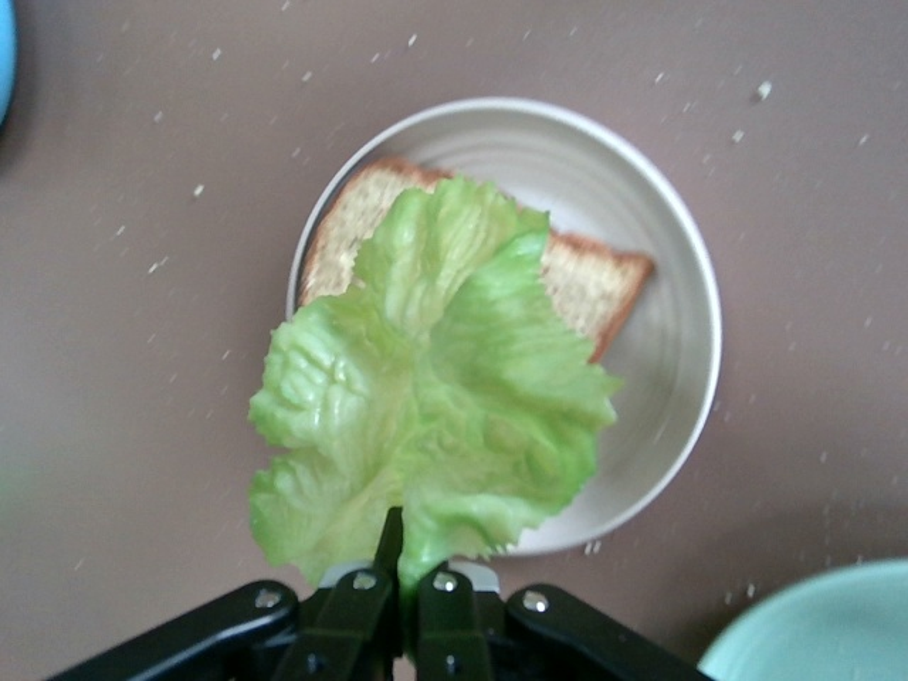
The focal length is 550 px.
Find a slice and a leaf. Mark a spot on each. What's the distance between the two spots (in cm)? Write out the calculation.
Slice: at (596, 284), depth ≈ 21.9 cm
Leaf: at (441, 385), depth ≈ 16.3 cm
Offset in the image plane ≈ 7.0 cm
Depth offset = 21.9 - 16.3 = 5.6 cm
Distance = sqrt(offset in the image plane^2 + depth offset^2) = sqrt(7.0^2 + 5.6^2) = 9.0 cm
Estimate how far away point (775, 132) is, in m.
0.21
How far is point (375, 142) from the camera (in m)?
0.24
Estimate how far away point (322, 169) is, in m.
0.29
